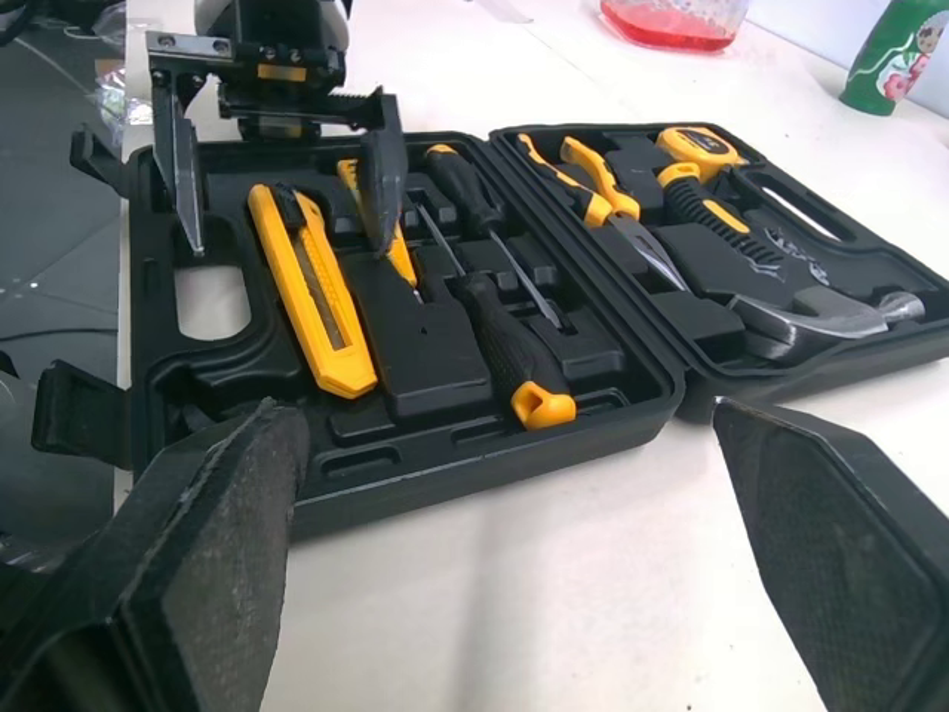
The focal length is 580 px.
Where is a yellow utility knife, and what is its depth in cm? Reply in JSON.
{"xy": [288, 221], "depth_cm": 25.6}
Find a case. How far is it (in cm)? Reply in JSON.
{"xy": [647, 352], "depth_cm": 23.3}
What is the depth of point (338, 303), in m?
0.234
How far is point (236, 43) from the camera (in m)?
0.236
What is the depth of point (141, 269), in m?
0.225
